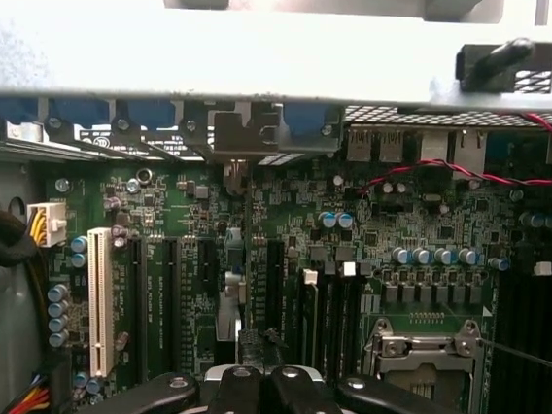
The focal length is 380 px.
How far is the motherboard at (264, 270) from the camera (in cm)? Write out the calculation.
Real size ≈ 27.3 cm
Edge pixels: (49, 265), (498, 276)
Size in the image = sqrt((498 - 49)^2 + (276 - 265)^2) = 449 px
Depth = focal length * real size / size in the image = 380 * 27.3 / 449 = 23.1 cm
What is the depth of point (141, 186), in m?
0.225
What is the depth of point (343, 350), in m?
0.234
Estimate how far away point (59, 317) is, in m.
0.225
